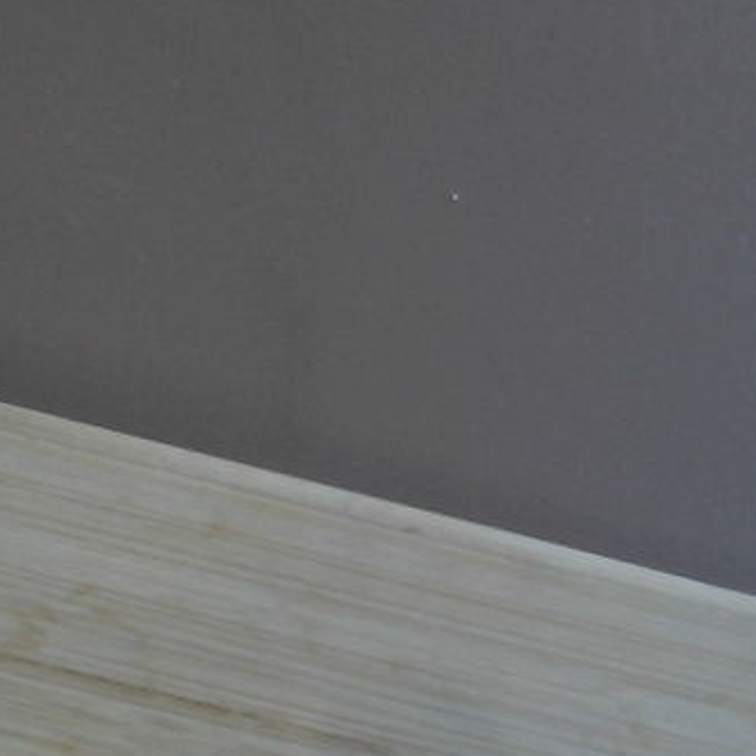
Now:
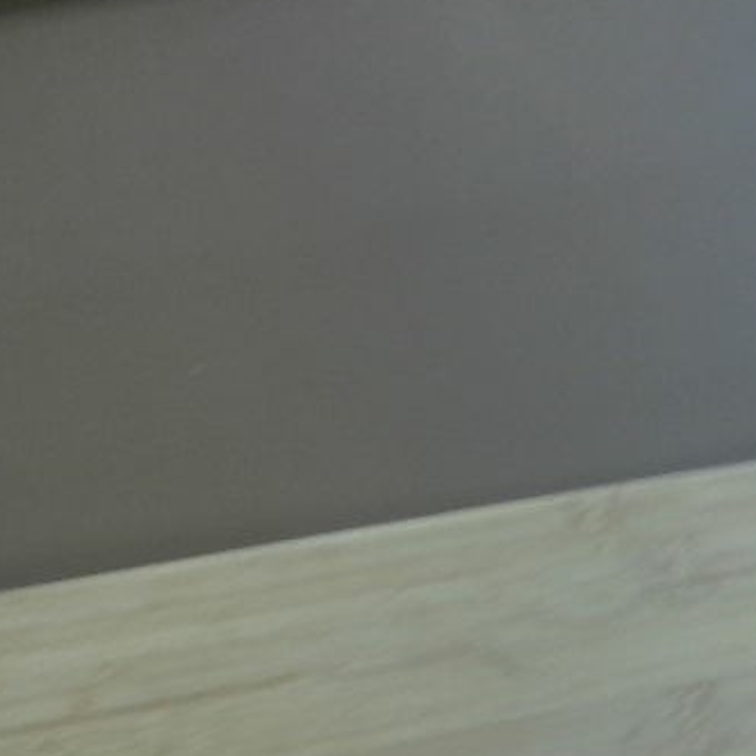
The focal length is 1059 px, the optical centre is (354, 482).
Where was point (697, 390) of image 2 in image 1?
out of view
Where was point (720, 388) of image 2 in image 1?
out of view
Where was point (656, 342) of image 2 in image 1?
out of view
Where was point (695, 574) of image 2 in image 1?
out of view
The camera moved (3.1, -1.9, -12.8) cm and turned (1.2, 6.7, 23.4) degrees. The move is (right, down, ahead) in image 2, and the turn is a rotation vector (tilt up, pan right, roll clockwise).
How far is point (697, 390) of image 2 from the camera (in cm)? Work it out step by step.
In image 1: out of view, so can't triangulate
Depth ≈ 35.2 cm
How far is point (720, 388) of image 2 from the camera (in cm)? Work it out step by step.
In image 1: out of view, so can't triangulate
Depth ≈ 35.3 cm
